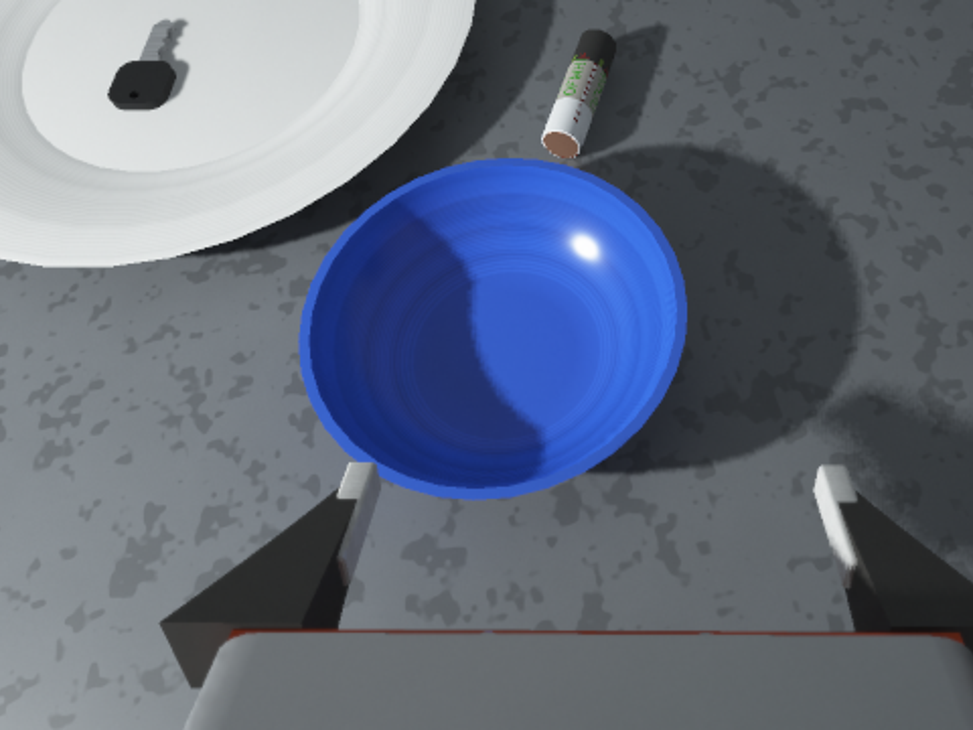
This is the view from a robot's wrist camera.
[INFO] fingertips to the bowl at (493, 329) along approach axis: 9 centimetres.
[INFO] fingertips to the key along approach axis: 19 centimetres.
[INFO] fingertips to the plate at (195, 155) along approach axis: 16 centimetres.
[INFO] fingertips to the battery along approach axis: 16 centimetres.
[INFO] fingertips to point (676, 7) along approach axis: 21 centimetres.
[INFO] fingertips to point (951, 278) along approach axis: 10 centimetres.
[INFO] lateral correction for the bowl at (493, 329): Left.
